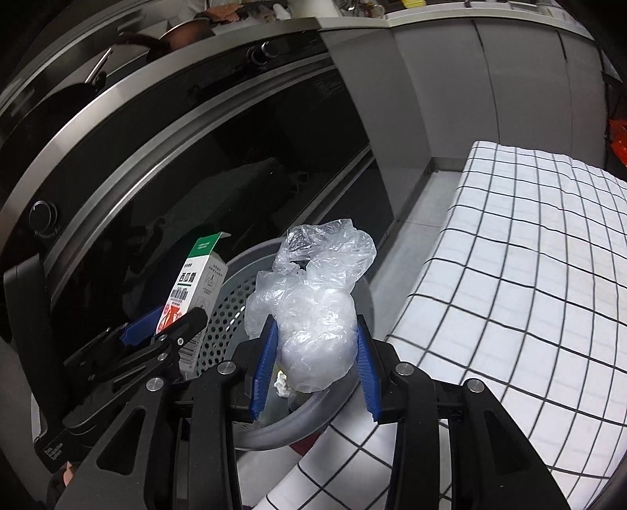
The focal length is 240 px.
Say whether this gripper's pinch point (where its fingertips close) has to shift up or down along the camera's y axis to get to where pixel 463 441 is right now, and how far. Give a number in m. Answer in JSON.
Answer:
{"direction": "down", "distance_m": 0.017}

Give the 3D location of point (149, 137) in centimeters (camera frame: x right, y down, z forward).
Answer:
(-24.2, -19.0, 24.9)

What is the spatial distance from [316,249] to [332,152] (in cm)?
44.3

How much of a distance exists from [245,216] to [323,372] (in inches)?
13.96

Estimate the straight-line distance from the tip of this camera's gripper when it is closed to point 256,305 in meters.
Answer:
0.041

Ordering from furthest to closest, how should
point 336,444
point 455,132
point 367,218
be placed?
1. point 455,132
2. point 367,218
3. point 336,444

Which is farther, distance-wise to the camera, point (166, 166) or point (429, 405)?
point (166, 166)

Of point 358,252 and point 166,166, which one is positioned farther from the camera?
point 166,166

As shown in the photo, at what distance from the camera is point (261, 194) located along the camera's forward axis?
0.423m

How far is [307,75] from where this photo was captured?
406 millimetres

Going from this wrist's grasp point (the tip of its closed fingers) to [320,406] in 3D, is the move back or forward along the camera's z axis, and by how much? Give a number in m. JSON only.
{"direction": "forward", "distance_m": 0.034}

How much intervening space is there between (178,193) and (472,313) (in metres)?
0.403

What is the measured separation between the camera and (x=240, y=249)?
0.423 metres

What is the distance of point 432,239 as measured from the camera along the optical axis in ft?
2.598

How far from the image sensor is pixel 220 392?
0.065 metres

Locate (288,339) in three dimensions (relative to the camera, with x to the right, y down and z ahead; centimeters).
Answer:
(-1.4, 3.6, 11.7)

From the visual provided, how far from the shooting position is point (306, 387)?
4.80 inches

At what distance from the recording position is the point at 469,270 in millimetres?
200

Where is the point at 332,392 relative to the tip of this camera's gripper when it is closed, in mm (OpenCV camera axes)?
(12, 58, 37)

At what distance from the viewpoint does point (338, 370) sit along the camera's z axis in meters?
0.117

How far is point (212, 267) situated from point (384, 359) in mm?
155

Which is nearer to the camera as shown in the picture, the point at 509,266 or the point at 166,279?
the point at 509,266

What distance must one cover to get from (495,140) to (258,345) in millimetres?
1135

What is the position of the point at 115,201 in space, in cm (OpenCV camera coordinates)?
(-28.3, -9.4, 24.4)

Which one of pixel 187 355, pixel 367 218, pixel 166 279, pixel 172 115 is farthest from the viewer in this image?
pixel 367 218

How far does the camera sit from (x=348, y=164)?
57.1cm

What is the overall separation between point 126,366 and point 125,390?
0.100ft
